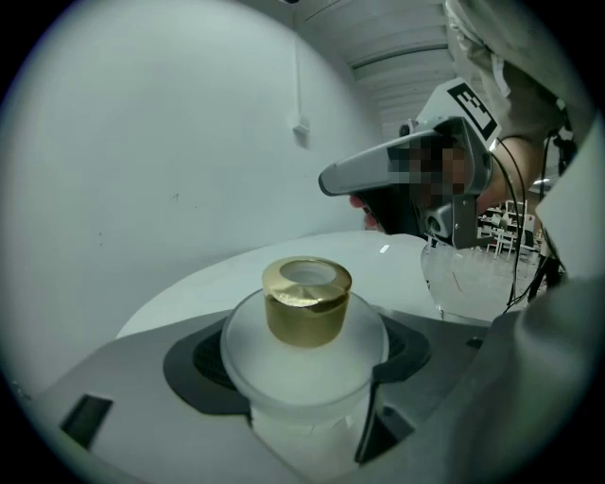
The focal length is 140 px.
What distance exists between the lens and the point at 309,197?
740mm

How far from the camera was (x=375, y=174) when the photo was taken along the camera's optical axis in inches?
3.75

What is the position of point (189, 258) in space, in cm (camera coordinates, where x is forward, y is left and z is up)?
(37.3, 35.2, -5.5)

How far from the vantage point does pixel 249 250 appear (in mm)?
526

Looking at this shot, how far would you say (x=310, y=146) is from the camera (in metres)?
0.688

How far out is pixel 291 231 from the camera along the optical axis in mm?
678

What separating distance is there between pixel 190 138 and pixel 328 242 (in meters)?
0.647

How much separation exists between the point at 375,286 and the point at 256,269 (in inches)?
11.71

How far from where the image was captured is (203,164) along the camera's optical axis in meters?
0.361

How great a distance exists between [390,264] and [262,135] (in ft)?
2.180

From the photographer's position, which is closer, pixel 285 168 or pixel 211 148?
pixel 211 148

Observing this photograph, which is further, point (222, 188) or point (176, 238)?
point (222, 188)

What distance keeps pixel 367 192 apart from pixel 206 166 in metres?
0.477

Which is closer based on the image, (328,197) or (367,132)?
(328,197)

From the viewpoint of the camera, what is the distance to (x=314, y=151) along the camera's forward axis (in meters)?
0.716

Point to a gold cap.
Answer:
(304, 302)

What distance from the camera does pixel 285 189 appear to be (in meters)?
0.616

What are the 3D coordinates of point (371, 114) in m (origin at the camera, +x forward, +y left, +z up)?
(1.415, -0.915, 1.678)
